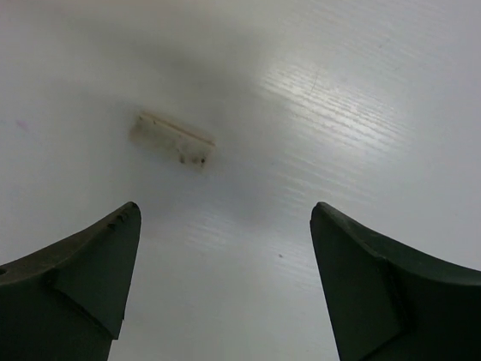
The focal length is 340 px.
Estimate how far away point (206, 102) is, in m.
0.219
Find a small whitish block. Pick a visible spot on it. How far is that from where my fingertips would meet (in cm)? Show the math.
Where the fingertips would meet: at (225, 210), depth ≈ 14.9 cm
Small whitish block: at (183, 142), depth ≈ 22.4 cm
Ahead = object depth - fingertip depth = 22.4 - 14.9 = 7.5 cm
Right of the fingertips ≈ -2.9 cm
Down from the fingertips ≈ -3.3 cm
Total distance = √(ahead² + right² + down²) = √(7.5² + (-2.9)² + (-3.3)²) = 8.7 cm
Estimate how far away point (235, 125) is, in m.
0.222
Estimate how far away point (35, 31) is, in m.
0.210
